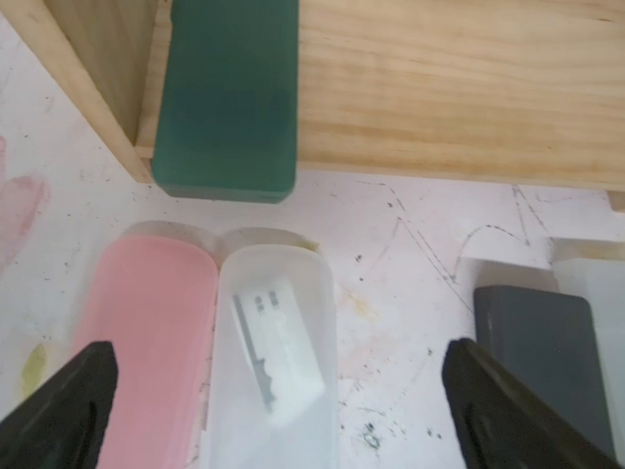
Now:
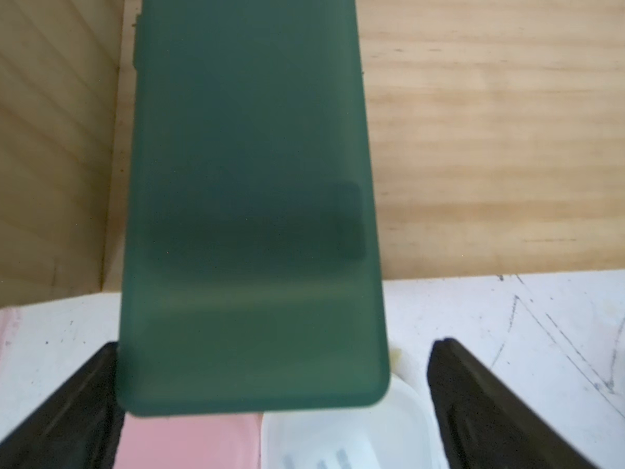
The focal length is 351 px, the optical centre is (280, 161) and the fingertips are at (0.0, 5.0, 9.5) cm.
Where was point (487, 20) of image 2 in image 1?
[380, 29]
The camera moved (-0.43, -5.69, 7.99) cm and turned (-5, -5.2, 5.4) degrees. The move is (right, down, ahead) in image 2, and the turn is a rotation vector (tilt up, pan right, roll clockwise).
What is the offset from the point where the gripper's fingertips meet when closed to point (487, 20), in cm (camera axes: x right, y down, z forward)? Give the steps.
Match in image 1: (380, 29)
Lens distortion: small
Without the rotation = (380, 29) rotated by (5, 5.2, -5.4) degrees = (405, -23)
Disparity in x = 405 - 487 = -82 px
Pixels from centre = 405 - 280 = 125 px
Depth = (focal length · move right - pixels from centre · move ahead) / disparity = (351 · (-0.43) - 125 · 7.99) / (-82) = (-150.93 - 998.75) / (-82) = -1149.68 / (-82) = 14.0 cm
Right of the camera ≈ 8.3 cm
Down from the camera ≈ -5.3 cm
Offset = (right, down, depth) - fingertips = (8.3, -5.3, 14.0) - (0.0, 5.0, 9.5) = (8.3, -10.3, 4.5) cm
Between the fingers? no
